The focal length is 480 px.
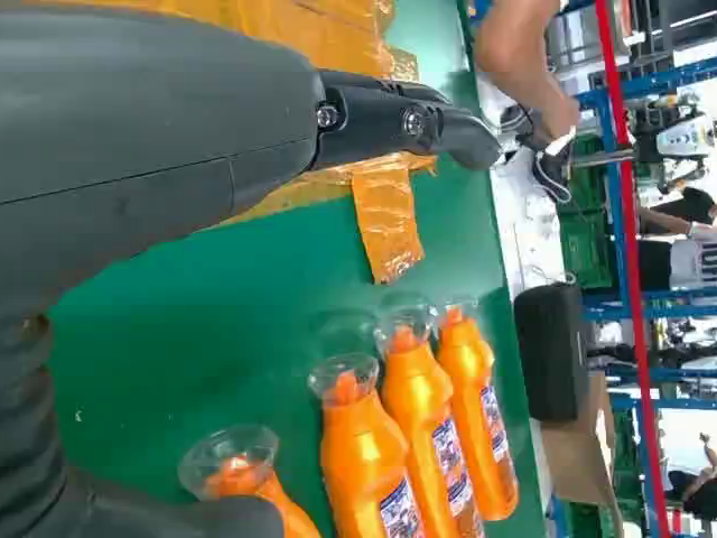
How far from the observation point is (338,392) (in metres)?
0.377

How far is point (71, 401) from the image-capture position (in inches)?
9.69

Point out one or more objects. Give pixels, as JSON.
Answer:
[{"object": "sheet", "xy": [391, 214]}, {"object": "bottles", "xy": [424, 438]}]

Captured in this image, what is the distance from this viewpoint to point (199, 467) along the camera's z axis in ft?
0.941

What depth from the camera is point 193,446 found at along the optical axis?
297 mm

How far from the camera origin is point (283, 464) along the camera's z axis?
0.353m

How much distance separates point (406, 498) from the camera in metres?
0.391
